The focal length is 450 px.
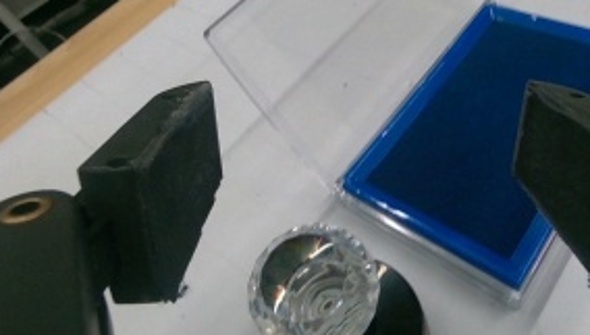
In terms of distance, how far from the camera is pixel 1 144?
0.321m

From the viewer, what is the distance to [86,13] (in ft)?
5.283

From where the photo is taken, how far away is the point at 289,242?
0.393ft

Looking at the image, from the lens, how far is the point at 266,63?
0.187 meters

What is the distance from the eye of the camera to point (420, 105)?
206mm

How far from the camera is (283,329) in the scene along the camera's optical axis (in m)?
0.113

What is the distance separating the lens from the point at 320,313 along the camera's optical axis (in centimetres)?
11.3

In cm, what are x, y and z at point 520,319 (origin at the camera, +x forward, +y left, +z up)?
(15.8, -8.2, -5.5)

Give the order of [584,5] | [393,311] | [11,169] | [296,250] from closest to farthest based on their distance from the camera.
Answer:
[296,250], [393,311], [584,5], [11,169]

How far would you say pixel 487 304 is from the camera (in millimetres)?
164

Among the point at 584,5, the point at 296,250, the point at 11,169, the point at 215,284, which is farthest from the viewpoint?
the point at 11,169

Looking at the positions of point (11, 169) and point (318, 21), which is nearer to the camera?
point (318, 21)

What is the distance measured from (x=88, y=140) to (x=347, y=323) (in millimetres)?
236

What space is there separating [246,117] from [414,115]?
10.1cm

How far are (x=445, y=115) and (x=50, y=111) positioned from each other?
26.6 cm

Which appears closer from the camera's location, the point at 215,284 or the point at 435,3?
the point at 215,284

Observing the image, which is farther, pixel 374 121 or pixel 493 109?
pixel 374 121

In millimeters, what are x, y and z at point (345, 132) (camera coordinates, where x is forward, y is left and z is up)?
(231, -27, 18)

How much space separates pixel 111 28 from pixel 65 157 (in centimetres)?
14.8

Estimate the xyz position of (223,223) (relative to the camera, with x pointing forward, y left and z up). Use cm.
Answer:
(22.4, 3.4, -2.7)

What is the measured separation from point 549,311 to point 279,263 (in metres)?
0.106

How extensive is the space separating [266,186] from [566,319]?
0.141m

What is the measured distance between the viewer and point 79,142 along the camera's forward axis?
295 millimetres
